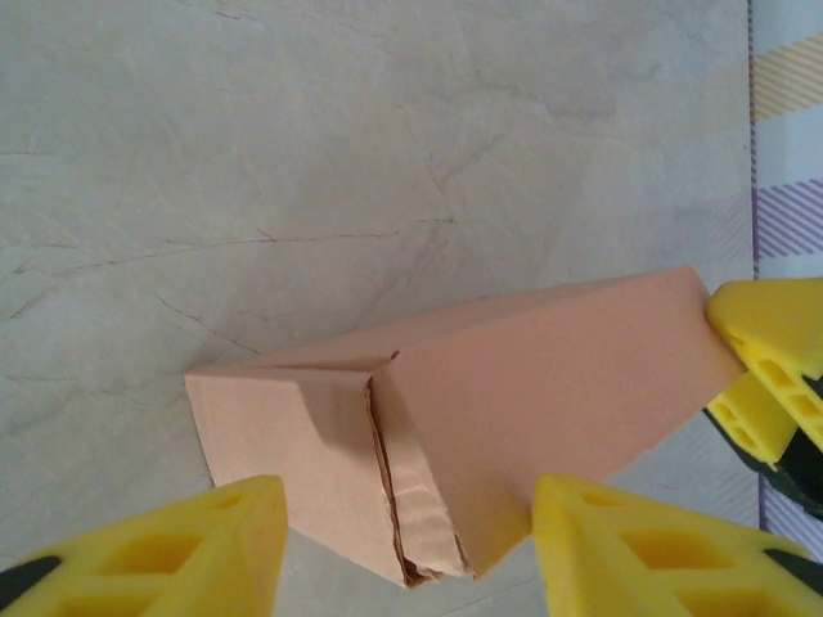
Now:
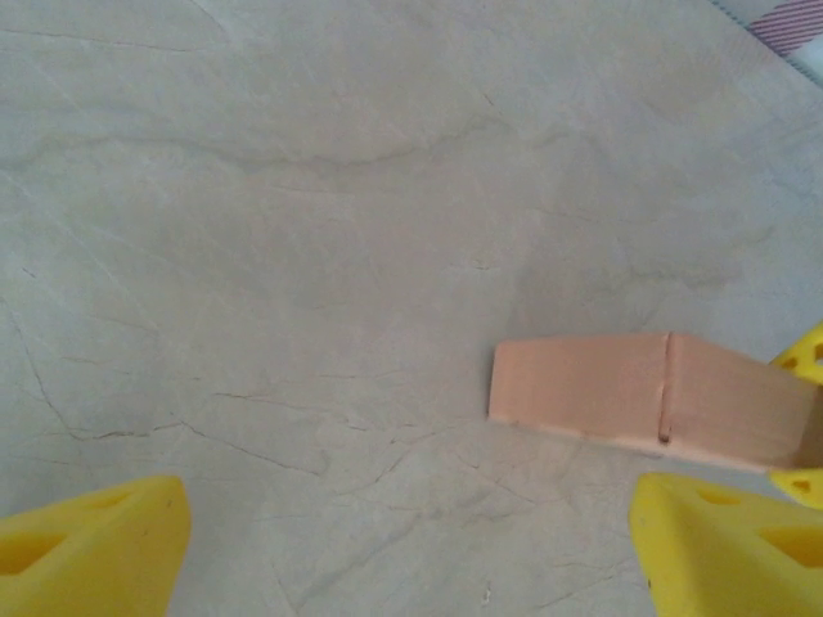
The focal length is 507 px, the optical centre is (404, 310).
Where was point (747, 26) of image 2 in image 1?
out of view
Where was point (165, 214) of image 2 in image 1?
out of view
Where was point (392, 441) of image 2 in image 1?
[18, 270]
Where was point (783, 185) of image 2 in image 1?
[675, 21]
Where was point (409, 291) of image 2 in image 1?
[63, 18]
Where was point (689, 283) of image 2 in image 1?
[553, 109]
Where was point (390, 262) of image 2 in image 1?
out of view
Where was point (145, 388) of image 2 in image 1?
out of view
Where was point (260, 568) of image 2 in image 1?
out of view
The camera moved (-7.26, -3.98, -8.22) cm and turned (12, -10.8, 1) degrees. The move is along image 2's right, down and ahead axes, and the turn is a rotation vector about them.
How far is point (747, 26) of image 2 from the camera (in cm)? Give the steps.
Match in image 1: out of view, so can't triangulate
Estimated depth ≈ 58.9 cm
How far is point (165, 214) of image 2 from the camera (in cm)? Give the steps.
Match in image 1: out of view, so can't triangulate
Estimated depth ≈ 20.7 cm
